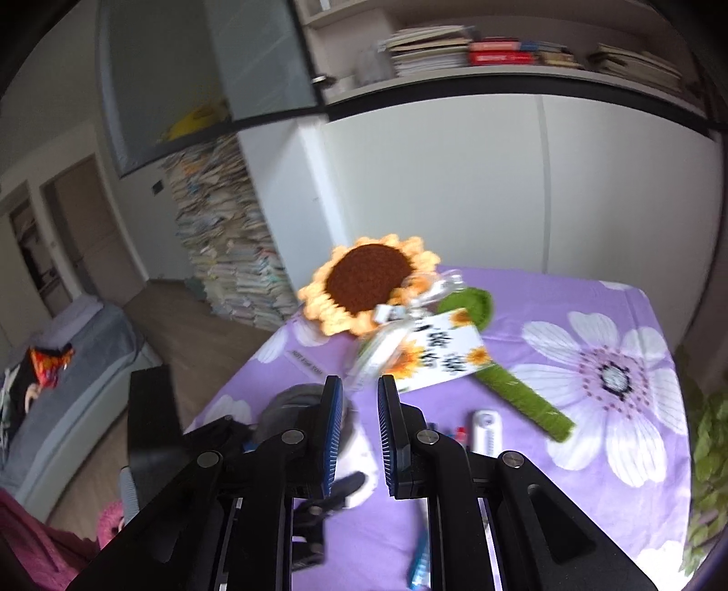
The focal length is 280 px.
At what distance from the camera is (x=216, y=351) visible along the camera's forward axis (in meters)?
1.32

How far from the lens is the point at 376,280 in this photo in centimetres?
36.1

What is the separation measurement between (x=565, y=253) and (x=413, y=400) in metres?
0.53

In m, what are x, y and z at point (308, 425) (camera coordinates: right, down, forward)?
(-0.018, 0.038, 0.088)

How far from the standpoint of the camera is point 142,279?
2.89 metres

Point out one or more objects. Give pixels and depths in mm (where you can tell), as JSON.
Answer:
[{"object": "blue pen", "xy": [419, 564]}, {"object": "holder", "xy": [291, 405]}, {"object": "green stem", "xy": [523, 400], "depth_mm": 218}]

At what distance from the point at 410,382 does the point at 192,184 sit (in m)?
1.27

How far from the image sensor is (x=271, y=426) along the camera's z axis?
17.6 cm

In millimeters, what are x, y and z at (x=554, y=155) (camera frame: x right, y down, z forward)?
(391, -316, 403)

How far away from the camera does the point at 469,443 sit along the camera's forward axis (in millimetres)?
218

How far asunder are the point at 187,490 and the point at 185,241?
1.62 meters

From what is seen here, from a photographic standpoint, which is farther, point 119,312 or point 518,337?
point 119,312

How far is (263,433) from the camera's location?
0.17 meters

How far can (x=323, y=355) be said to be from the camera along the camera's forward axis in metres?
0.37

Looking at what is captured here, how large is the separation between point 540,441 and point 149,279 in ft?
13.38

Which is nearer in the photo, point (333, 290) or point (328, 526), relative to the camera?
point (328, 526)

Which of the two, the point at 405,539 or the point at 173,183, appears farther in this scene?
the point at 173,183

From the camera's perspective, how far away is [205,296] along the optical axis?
1.76 m
